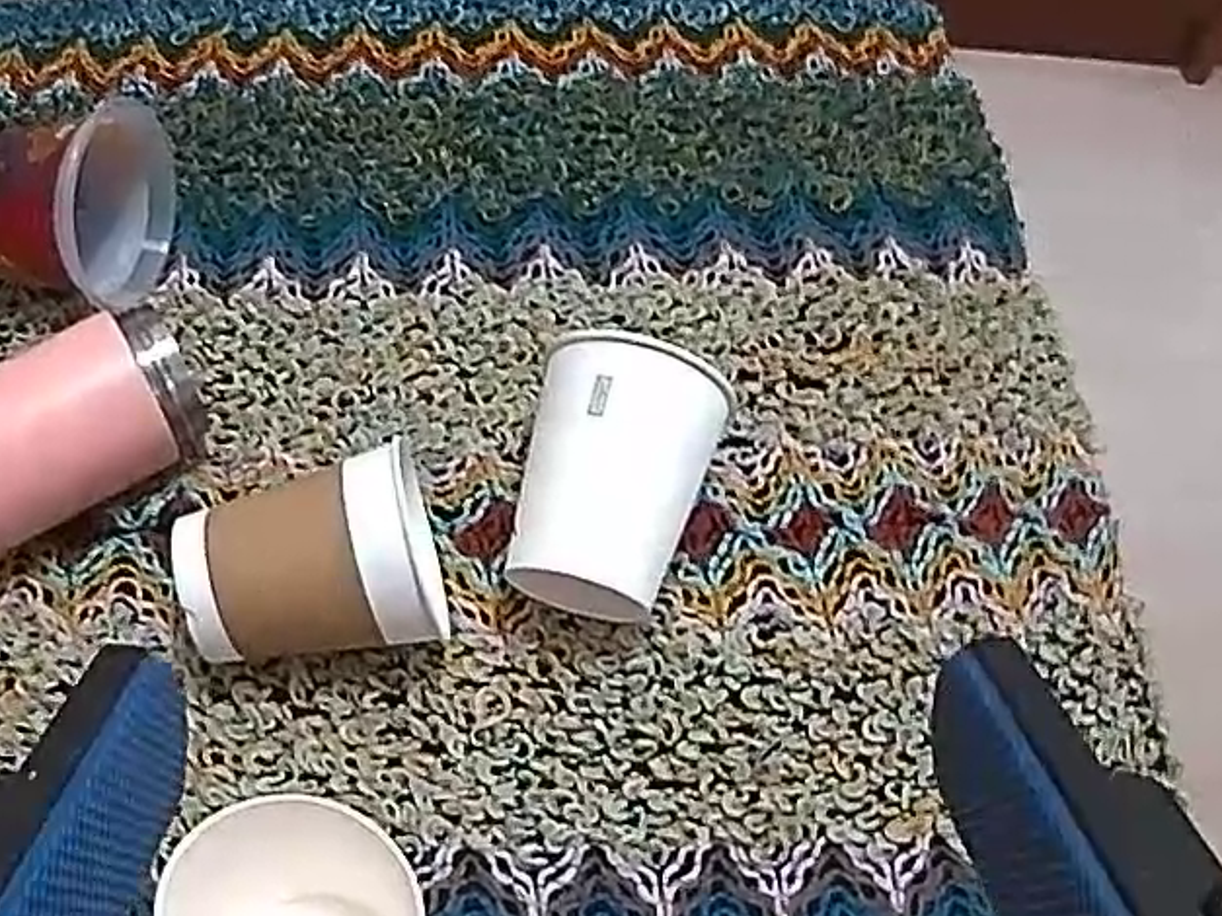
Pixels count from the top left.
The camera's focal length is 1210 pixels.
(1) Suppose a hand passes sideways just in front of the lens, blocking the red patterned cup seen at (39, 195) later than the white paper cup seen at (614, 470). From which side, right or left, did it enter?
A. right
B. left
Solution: A
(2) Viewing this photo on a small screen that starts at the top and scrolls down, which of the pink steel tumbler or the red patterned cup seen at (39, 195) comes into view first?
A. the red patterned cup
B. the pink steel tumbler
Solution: A
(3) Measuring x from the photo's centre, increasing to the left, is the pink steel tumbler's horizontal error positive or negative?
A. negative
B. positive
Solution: B
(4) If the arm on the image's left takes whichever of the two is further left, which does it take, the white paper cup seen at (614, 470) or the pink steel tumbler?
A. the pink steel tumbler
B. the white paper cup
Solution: A
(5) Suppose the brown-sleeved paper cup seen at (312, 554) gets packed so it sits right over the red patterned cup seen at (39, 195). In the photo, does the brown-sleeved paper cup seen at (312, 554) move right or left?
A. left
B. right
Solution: A
